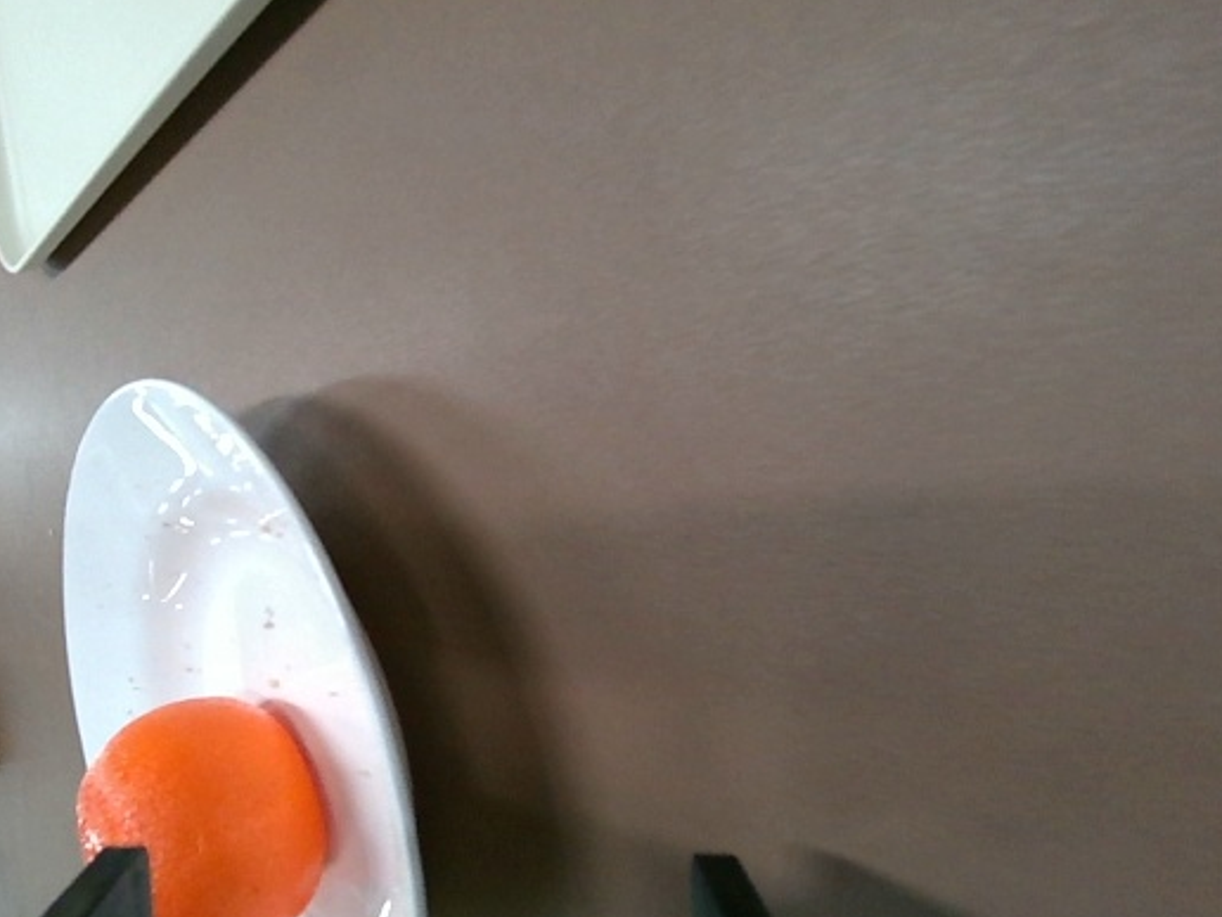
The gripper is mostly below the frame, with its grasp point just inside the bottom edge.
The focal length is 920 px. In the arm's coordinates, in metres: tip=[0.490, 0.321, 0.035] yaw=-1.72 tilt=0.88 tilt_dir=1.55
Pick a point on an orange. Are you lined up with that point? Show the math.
Orange: at (207, 785)
Where the gripper would land if lowered vertically: (590, 798)
Offset right in the image ≈ -0.099 m
Offset up in the image ≈ -0.021 m
Image right, in the arm's axes = (cos(yaw), sin(yaw)) = (cos(-1.72), sin(-1.72)) = (-0.149, -0.989)
Image up, in the arm's axes = (-sin(yaw), cos(yaw)) = (0.989, -0.149)
Move = offset right * image right + offset up * image up = -0.099 * (-0.149, -0.989) + (-0.021) * (0.989, -0.149) = (-0.006, 0.101) m
Goal = tip + move = (0.490, 0.321) + (-0.006, 0.101) = (0.484, 0.422) m
Distance to move = sqrt((-0.006)^2 + 0.101^2) = 0.101 m
Lined up (within 0.02 m)? 0.101 >= 0.02, so no
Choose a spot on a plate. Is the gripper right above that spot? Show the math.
Plate: at (202, 588)
Where the gripper would land if lowered vertically: (590, 798)
Offset right in the image ≈ -0.168 m
Offset up in the image ≈ 0.013 m
Image right, in the arm's axes = (cos(yaw), sin(yaw)) = (cos(-1.72), sin(-1.72)) = (-0.149, -0.989)
Image up, in the arm's axes = (-sin(yaw), cos(yaw)) = (0.989, -0.149)
Move = offset right * image right + offset up * image up = -0.168 * (-0.149, -0.989) + 0.013 * (0.989, -0.149) = (0.038, 0.164) m
Goal = tip + move = (0.490, 0.321) + (0.038, 0.164) = (0.528, 0.485) m
Distance to move = sqrt(0.038^2 + 0.164^2) = 0.168 m
Lined up (within 0.02 m)? 0.168 >= 0.02, so no
